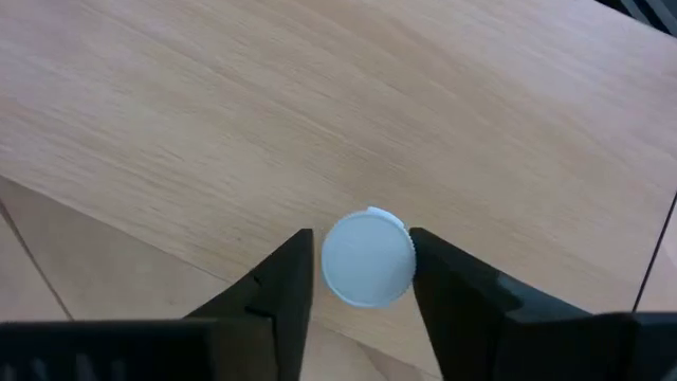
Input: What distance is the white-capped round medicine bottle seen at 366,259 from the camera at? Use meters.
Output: 0.095 meters
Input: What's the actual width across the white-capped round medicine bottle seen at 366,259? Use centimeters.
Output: 2.6 centimeters
